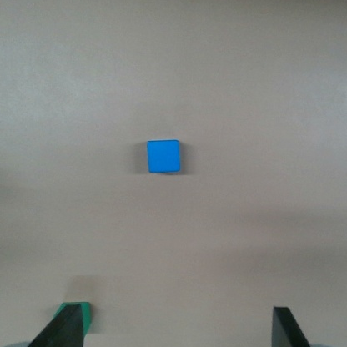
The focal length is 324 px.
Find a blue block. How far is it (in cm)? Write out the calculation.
Position in the image: (163, 156)
Edge pixels: (147, 156), (180, 156)
Size in pixels = 180 - 147 = 33 px
Physical size ≈ 5.1 cm
Distance from the camera = focal length · physical size / size in pixels = 324 · 5.1 / 33 = 50.1 cm
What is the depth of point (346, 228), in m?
0.613
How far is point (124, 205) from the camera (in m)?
0.574
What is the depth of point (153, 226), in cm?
58.5
